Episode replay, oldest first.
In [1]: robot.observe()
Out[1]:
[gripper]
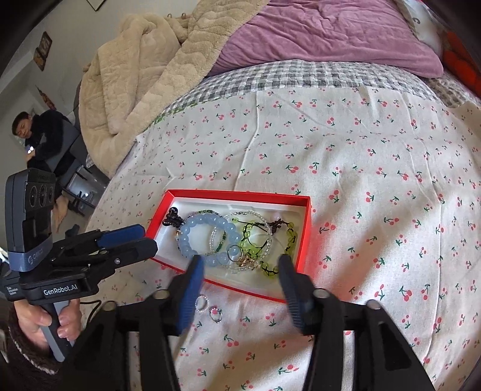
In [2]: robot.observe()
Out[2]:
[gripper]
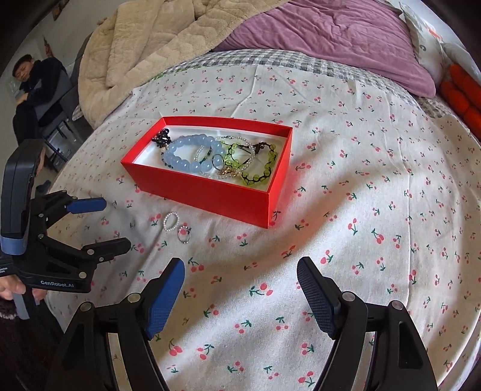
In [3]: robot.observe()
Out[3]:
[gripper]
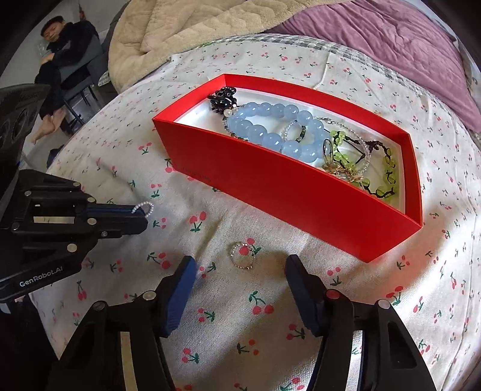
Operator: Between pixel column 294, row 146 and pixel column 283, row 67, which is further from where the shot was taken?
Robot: Pixel column 283, row 67
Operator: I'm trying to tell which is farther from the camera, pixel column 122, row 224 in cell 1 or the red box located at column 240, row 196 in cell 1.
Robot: Pixel column 122, row 224 in cell 1
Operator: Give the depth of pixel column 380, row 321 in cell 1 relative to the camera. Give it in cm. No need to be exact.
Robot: ~5 centimetres
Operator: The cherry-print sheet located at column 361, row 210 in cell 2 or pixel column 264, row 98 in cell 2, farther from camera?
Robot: Pixel column 264, row 98 in cell 2
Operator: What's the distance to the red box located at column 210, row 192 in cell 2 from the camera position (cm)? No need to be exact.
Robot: ~16 centimetres
